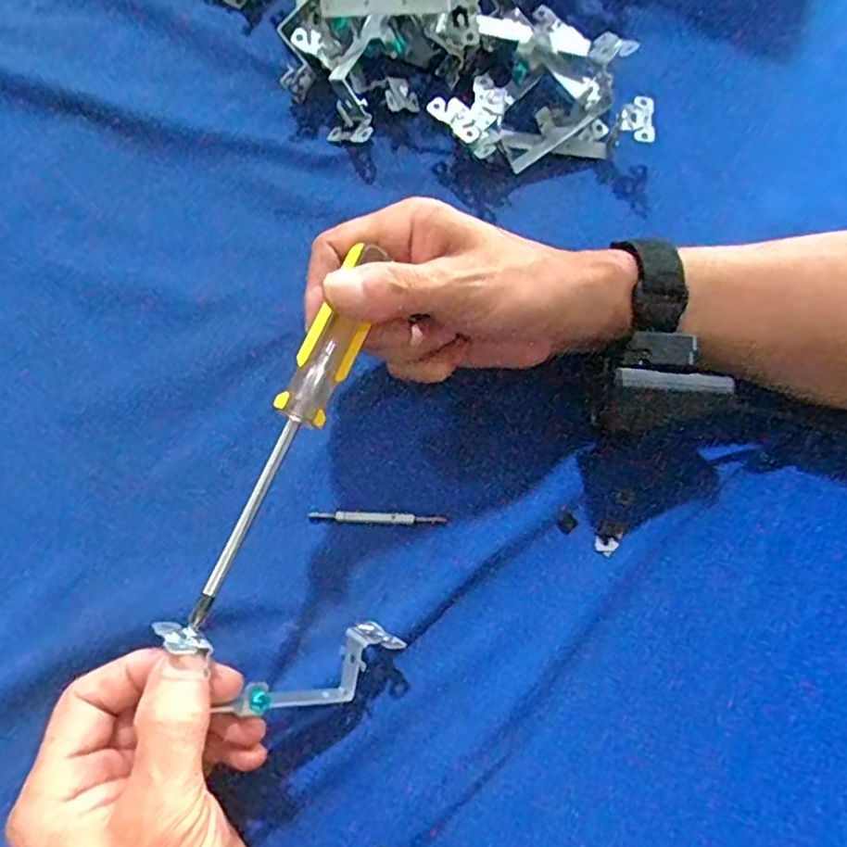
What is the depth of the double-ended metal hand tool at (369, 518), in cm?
33.9
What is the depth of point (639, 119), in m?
0.38
